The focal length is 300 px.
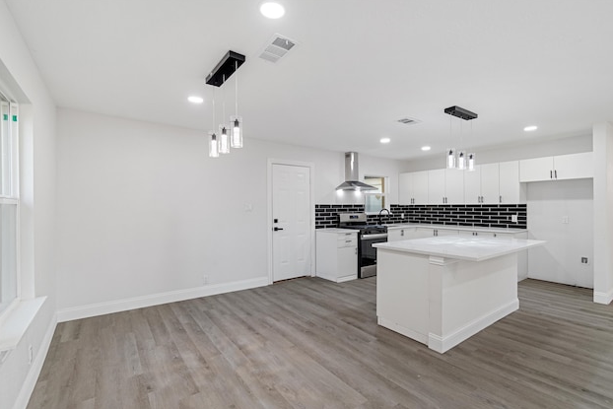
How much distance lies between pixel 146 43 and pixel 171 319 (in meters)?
2.81

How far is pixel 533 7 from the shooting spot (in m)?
1.65

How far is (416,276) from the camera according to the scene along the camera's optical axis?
9.42 feet

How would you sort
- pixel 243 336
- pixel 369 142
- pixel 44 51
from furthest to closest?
pixel 369 142 → pixel 243 336 → pixel 44 51

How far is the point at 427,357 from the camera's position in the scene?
8.33 feet

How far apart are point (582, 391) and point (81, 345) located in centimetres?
410

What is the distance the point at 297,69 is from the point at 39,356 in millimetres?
3124

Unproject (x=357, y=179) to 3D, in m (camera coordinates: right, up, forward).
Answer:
(1.04, 0.50, 6.06)

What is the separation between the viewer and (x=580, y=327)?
3.14 meters

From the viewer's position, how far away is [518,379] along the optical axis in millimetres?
2202

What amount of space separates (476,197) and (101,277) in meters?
6.19

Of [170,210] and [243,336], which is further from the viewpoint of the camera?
[170,210]

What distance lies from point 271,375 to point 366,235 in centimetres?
358

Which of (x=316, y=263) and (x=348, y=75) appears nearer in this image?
(x=348, y=75)

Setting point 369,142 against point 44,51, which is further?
point 369,142

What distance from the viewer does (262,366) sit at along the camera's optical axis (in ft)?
7.92

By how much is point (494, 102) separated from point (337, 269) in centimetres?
324

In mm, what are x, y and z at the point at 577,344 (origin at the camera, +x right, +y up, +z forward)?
(2519, -1303, 2758)

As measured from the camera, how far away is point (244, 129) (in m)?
4.25

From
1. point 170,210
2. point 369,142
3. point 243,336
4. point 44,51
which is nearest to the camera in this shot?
point 44,51

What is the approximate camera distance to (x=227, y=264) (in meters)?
4.48

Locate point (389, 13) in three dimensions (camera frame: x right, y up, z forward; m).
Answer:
(0.48, 1.10, 1.71)

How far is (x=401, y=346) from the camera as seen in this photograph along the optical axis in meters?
2.74
